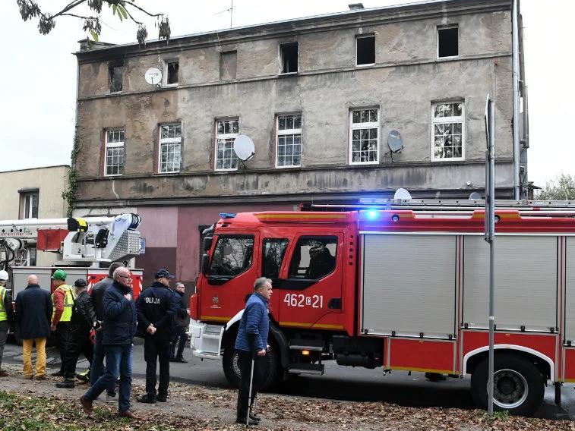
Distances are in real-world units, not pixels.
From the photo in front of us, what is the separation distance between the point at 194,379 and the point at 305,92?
40.2 feet

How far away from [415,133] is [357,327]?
11.4 meters

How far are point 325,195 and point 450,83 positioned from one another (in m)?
4.93

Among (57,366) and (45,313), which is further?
(57,366)

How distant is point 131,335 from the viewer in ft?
27.3

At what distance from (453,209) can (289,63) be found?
13.9 m

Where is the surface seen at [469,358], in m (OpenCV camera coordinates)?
(2.57, 2.03, 9.96)

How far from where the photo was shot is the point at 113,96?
82.7 ft

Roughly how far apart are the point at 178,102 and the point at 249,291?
14.3 m

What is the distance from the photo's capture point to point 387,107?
21230 millimetres

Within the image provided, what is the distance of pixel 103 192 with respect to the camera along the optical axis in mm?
25123

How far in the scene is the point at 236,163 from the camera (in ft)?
75.9

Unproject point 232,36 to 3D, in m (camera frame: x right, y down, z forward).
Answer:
(-1.84, -6.00, 23.34)

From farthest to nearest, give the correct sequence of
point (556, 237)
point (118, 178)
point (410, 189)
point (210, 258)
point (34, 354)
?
point (118, 178)
point (410, 189)
point (34, 354)
point (210, 258)
point (556, 237)

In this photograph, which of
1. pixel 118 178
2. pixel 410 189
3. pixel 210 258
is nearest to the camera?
pixel 210 258

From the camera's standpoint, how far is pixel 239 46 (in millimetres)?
23314

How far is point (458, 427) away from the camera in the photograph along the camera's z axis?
8.47 metres

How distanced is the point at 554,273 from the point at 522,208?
105 cm

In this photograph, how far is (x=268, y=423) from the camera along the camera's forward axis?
824 cm

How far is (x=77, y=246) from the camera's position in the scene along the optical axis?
1727 centimetres

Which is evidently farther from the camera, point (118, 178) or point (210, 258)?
point (118, 178)

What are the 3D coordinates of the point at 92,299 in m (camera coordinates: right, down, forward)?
(-2.95, 1.27, 10.39)

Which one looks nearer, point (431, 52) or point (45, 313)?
point (45, 313)
